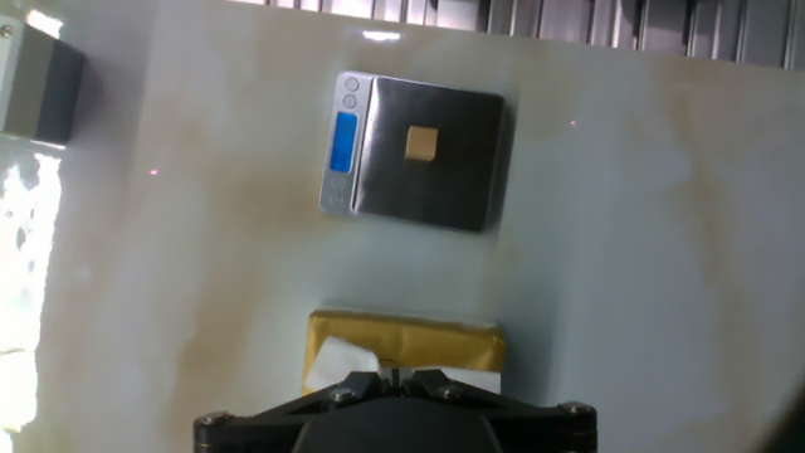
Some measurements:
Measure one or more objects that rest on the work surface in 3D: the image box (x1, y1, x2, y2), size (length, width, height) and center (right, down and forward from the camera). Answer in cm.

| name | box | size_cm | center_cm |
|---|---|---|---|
| silver digital scale | [319, 72, 504, 232] | [12.3, 10.0, 2.9] | [0.7, -5.3, 40.8] |

